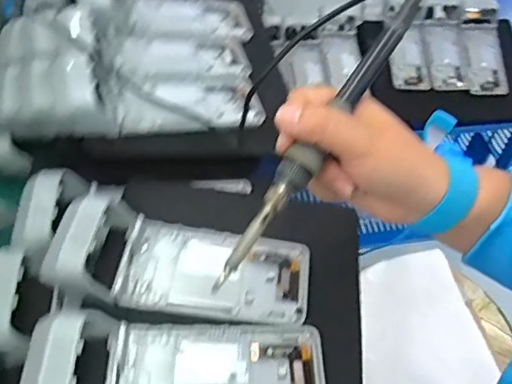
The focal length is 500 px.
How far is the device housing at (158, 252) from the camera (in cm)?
45.5
